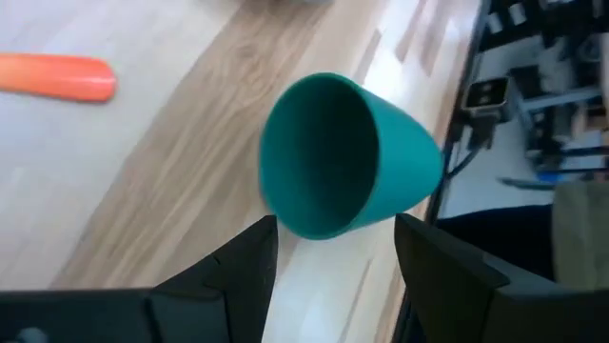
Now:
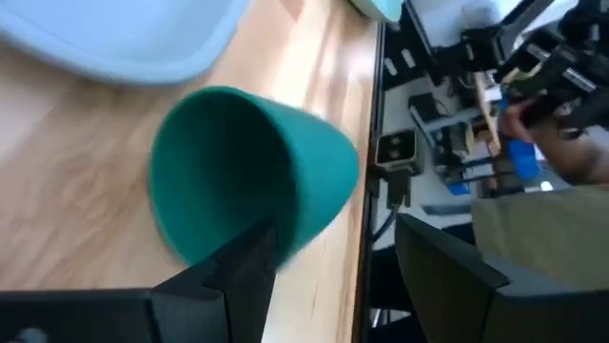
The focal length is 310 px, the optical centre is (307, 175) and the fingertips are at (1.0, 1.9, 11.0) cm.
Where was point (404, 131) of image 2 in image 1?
[498, 79]
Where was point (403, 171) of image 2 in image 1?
[490, 118]
